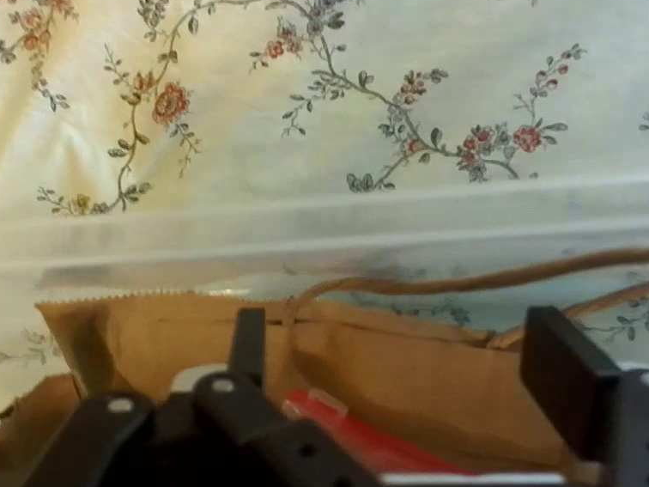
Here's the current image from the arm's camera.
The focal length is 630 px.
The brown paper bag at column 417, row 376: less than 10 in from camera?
Yes
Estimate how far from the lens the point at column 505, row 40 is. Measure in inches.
Around 14.1 in
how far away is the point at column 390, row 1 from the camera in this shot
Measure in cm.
Around 36.4 cm
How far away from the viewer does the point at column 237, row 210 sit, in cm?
Around 37.7 cm
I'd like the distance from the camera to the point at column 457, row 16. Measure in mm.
Around 361 mm
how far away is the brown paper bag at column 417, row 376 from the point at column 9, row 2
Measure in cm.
Around 34.7 cm
